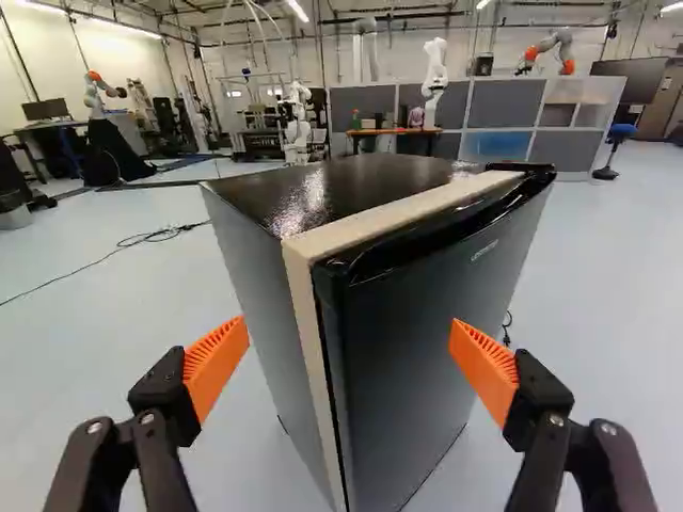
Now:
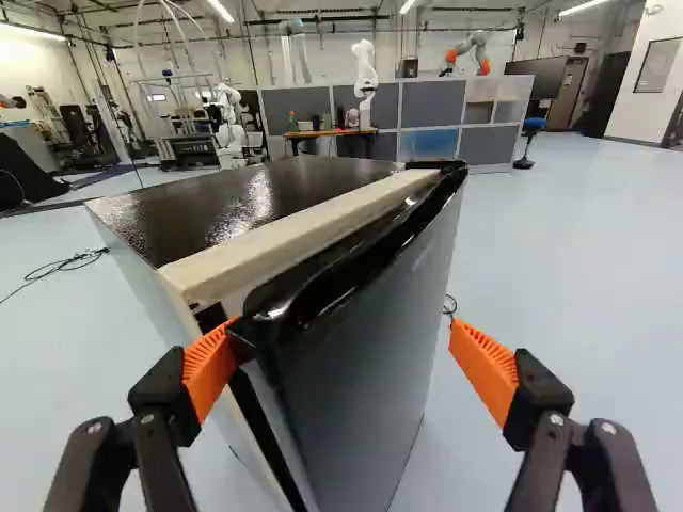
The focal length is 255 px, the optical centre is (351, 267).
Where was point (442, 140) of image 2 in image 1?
[511, 143]
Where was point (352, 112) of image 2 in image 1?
[417, 111]
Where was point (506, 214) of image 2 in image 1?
[579, 228]
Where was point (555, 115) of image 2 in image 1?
[647, 122]
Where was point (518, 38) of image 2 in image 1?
[609, 36]
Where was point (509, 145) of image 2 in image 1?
[590, 152]
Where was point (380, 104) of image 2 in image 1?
[447, 103]
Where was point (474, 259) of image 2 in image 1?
[536, 273]
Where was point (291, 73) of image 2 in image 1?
[360, 71]
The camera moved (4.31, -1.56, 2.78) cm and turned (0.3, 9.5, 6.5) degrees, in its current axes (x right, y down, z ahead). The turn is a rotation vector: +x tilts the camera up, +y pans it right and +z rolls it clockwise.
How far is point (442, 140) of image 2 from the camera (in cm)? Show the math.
Same point in image 1: (511, 143)
Lens distortion: small
With the camera's turn undone = (511, 143) rotated by (-0.3, -9.5, -6.5) degrees = (444, 141)
Shift in x = 444 - 442 = 2 px, too small to triangulate
Depth by eye ≈ 360.6 cm
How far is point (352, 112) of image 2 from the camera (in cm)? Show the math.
Same point in image 1: (417, 111)
Lens distortion: small
With the camera's turn undone = (417, 111) rotated by (-0.3, -9.5, -6.5) degrees = (356, 112)
Shift in x = 356 - 352 = 4 px, too small to triangulate
Depth by eye ≈ 301.2 cm
